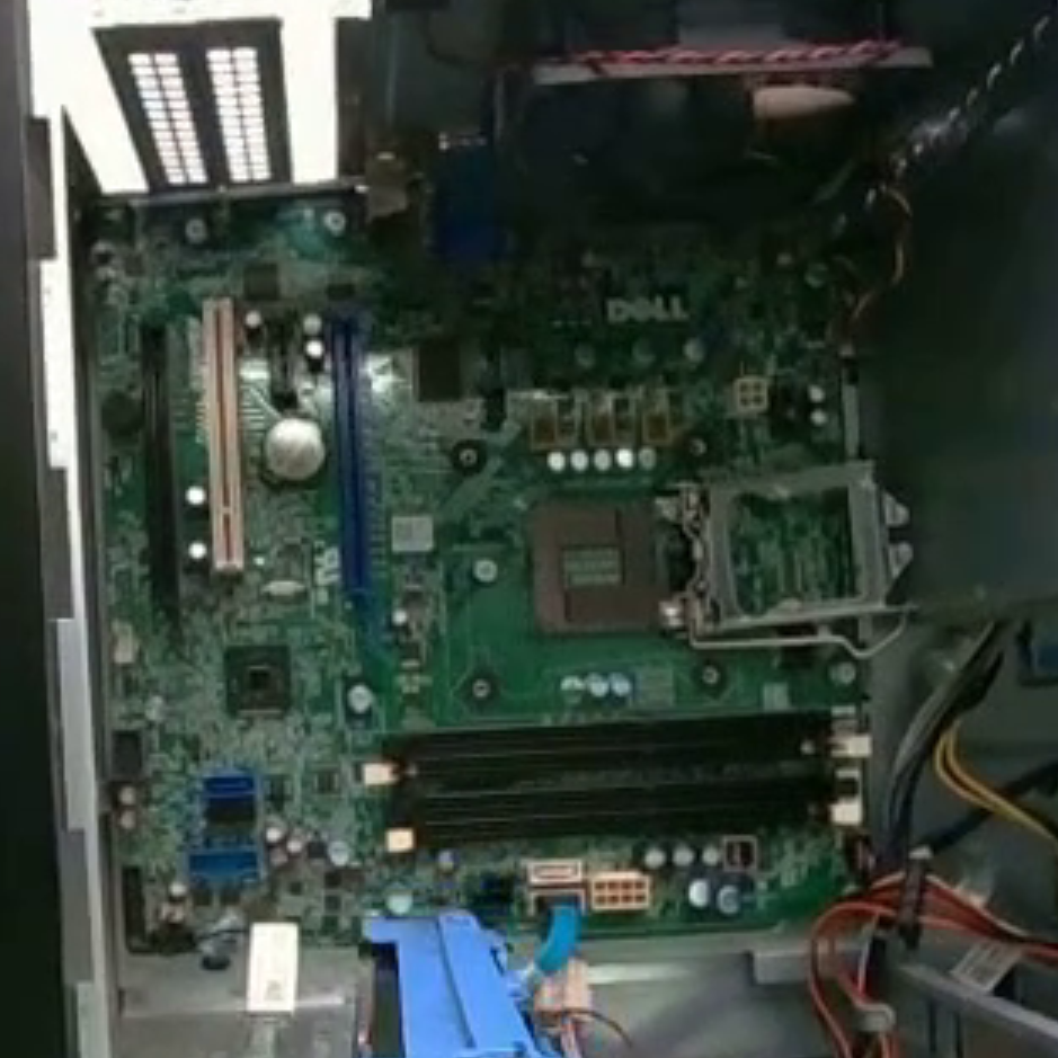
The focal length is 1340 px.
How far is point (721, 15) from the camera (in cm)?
29.2
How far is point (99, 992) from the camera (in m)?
0.279
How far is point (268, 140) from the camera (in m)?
0.389
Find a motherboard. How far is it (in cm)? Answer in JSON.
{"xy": [501, 556], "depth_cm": 43.2}
